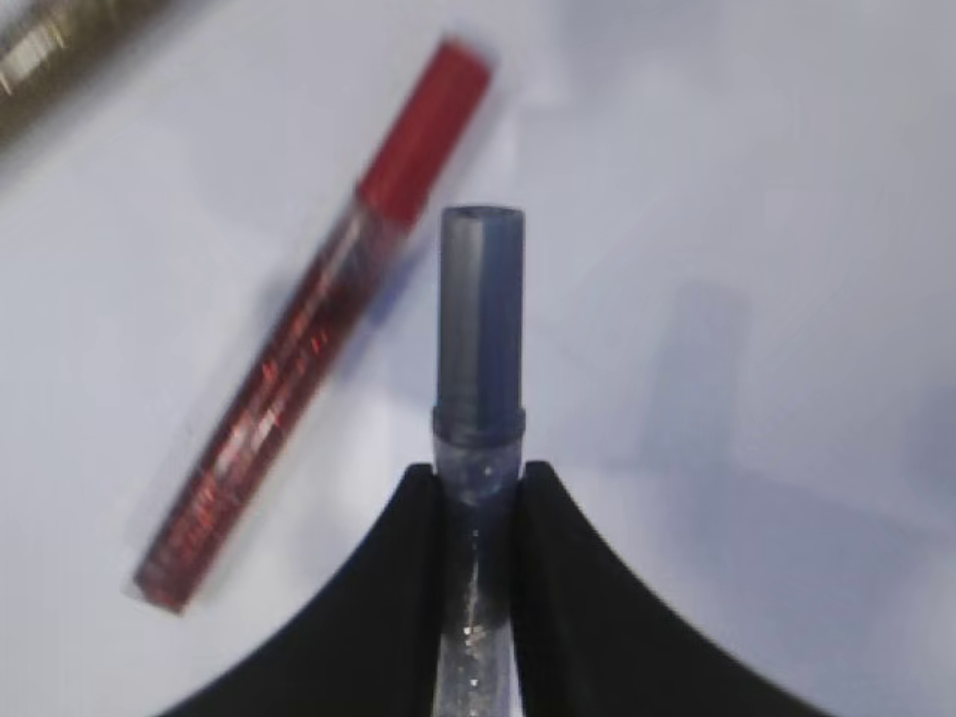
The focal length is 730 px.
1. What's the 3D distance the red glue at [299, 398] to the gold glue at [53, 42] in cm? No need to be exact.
9 cm
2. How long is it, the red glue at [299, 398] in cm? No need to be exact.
15 cm
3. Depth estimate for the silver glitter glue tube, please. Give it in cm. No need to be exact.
10 cm
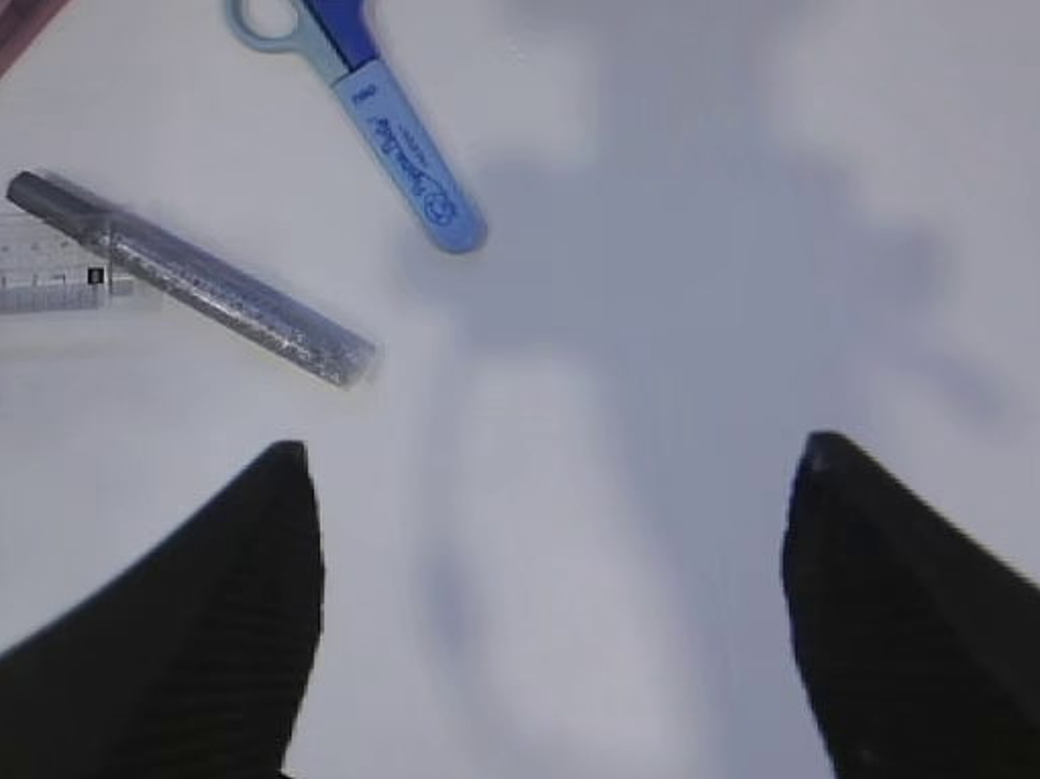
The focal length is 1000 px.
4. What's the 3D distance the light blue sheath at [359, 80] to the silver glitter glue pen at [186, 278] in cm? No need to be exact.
8 cm
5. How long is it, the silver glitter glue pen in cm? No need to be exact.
13 cm
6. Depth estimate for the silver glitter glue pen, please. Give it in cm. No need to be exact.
32 cm
